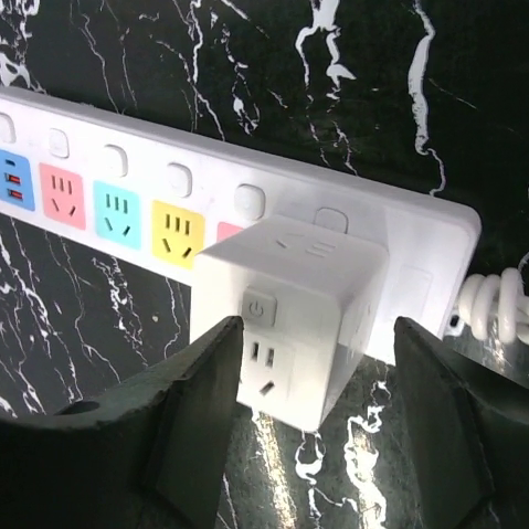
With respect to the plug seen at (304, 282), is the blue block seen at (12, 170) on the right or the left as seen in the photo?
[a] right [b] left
[b]
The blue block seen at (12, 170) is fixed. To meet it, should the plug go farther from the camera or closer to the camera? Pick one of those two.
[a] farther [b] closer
[a]
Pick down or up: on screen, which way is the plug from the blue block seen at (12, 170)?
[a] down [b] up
[a]
